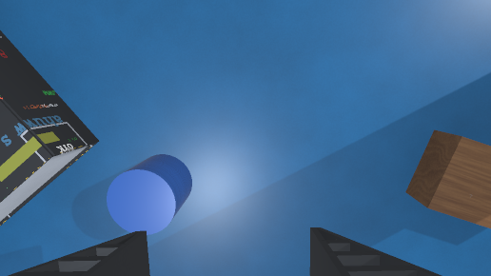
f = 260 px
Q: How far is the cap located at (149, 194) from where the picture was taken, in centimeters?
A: approx. 13.0 centimetres
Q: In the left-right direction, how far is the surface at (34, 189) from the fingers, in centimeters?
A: 13.0 centimetres left
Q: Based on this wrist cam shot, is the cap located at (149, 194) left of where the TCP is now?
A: yep
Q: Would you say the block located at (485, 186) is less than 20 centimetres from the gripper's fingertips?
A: yep
